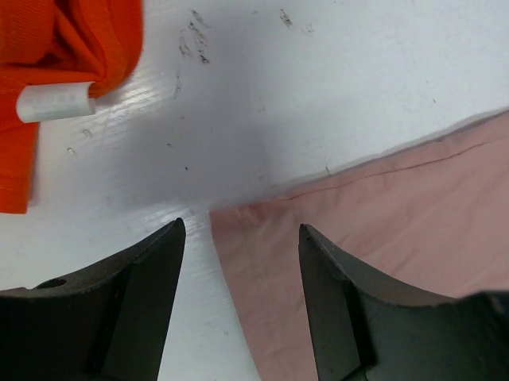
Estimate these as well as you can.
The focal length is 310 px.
the cloth at (x=56, y=41) distance from fingertips (mm) ... 110
